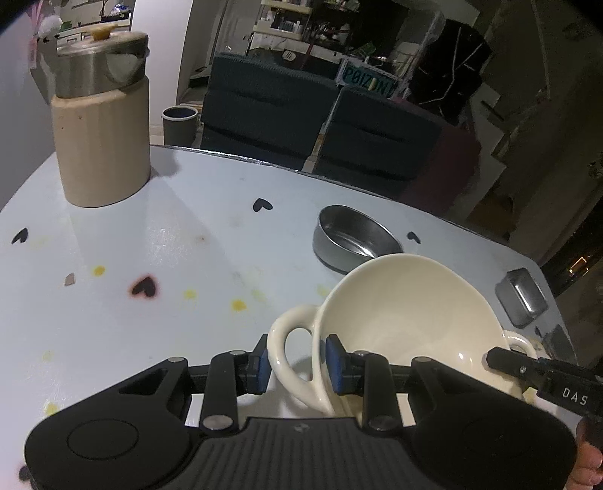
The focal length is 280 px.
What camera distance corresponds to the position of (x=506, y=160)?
1834mm

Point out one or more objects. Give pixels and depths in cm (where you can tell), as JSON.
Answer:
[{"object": "table", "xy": [151, 245], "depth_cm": 29.0}, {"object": "steel bowl", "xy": [352, 241]}, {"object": "cream bowl", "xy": [407, 324], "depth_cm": 19.3}]

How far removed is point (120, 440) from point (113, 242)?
301mm

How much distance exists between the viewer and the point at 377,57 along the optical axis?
138.6 cm

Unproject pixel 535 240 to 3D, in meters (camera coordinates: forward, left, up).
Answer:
(2.044, -2.273, 0.349)

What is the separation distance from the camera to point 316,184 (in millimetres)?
460

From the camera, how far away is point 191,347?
0.241 m

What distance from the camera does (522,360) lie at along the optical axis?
0.149 metres

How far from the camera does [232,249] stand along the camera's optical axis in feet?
1.058

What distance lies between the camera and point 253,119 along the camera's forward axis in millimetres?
723

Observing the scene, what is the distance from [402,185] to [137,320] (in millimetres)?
957

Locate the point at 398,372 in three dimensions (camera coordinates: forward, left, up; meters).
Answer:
(0.093, -0.034, -0.034)

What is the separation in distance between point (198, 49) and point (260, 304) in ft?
6.569

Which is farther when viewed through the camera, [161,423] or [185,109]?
[185,109]

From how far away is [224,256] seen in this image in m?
0.313

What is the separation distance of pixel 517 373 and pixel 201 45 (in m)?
2.204

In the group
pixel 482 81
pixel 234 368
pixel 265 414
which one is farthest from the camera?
pixel 482 81

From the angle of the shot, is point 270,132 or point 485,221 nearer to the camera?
point 270,132
